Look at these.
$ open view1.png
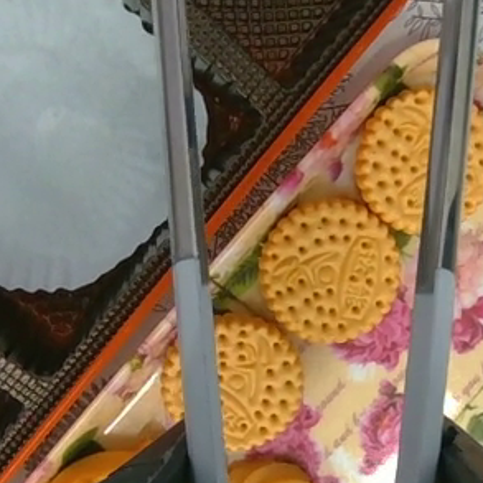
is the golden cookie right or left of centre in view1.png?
right

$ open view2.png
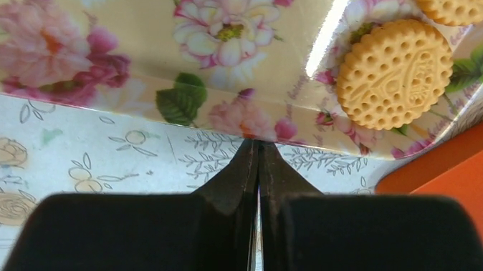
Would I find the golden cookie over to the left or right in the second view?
right

